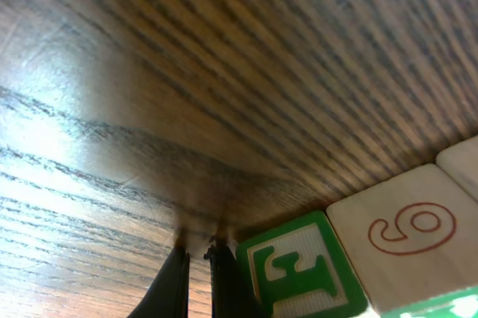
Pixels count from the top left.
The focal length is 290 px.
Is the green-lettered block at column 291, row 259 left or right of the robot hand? Right.
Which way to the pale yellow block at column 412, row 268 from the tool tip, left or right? Right.
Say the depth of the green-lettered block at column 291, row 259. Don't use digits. Three inches.
